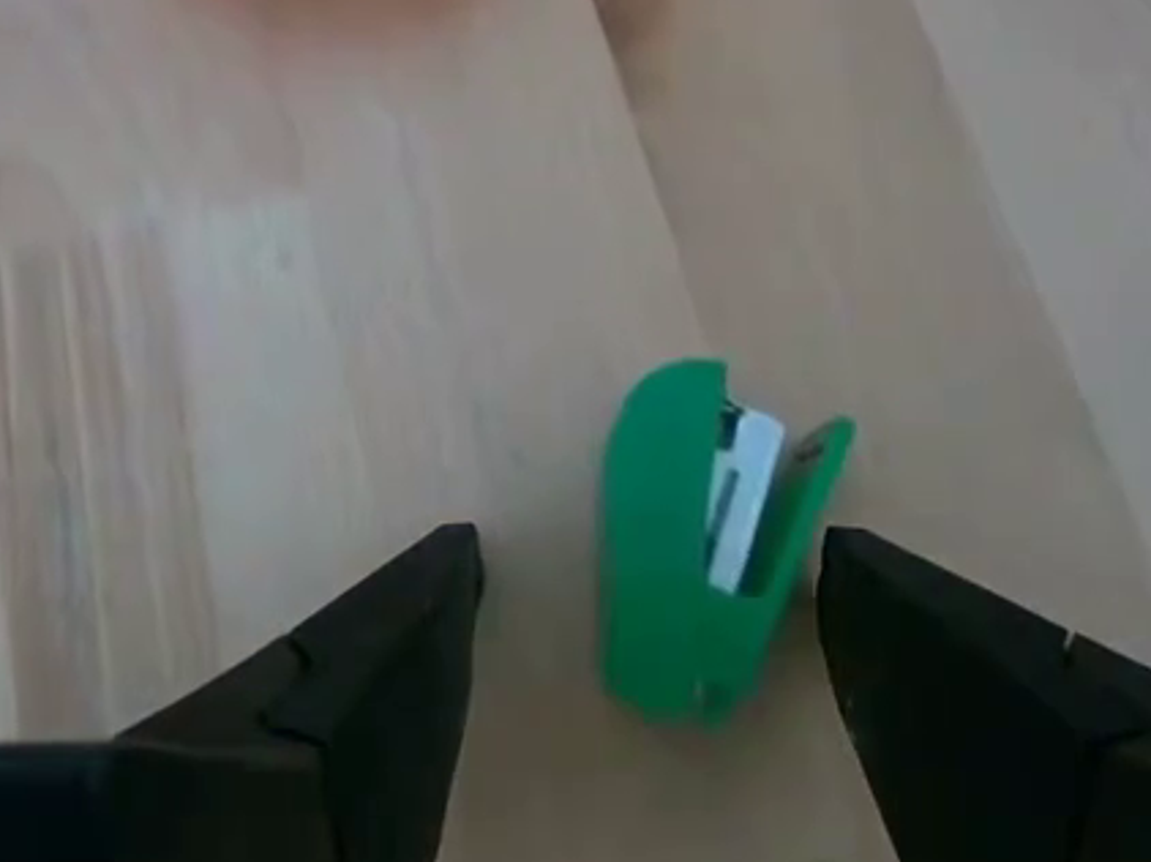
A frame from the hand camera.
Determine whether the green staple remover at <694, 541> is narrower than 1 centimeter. no
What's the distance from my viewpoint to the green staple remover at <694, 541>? 9.4 centimeters
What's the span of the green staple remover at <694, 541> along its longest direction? 3.5 centimeters
